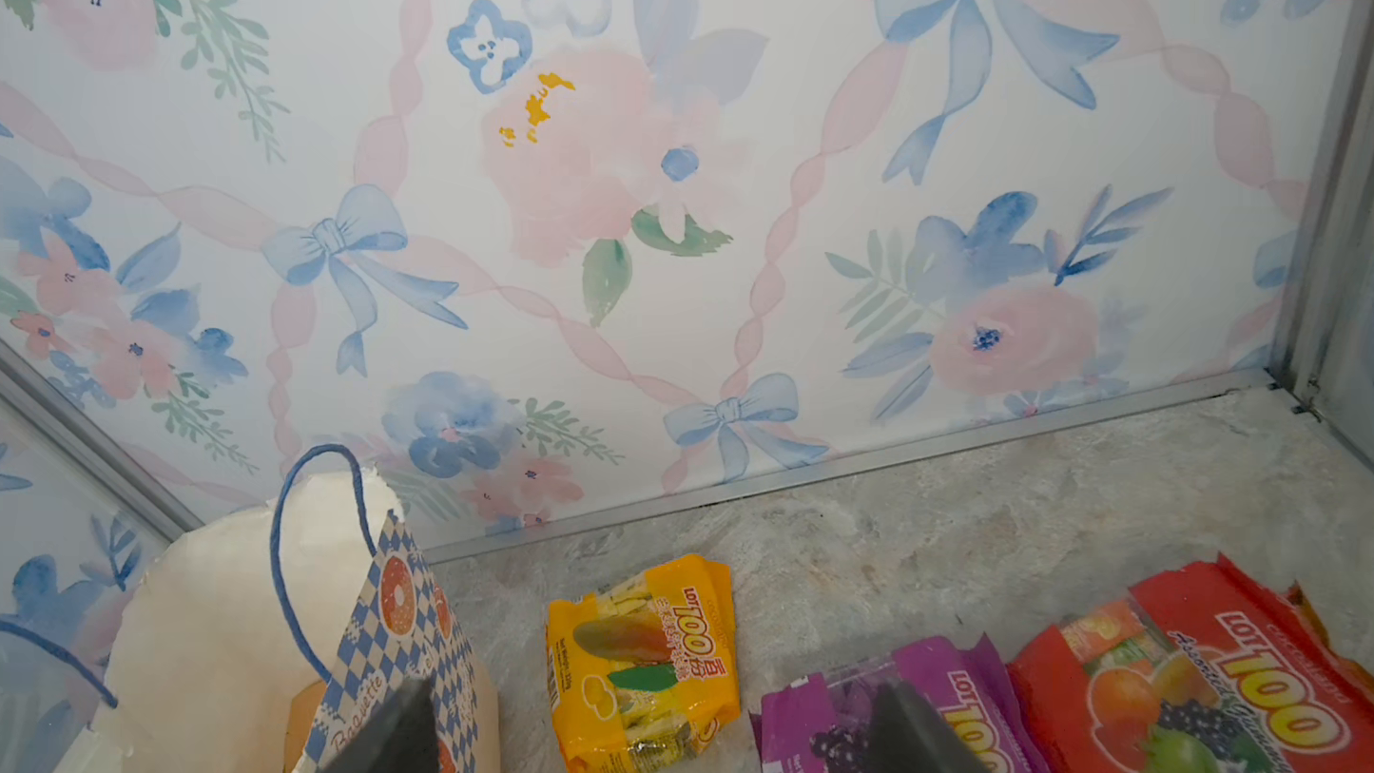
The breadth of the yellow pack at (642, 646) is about 15.4 centimetres.
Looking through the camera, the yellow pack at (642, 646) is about 53.8 centimetres away.
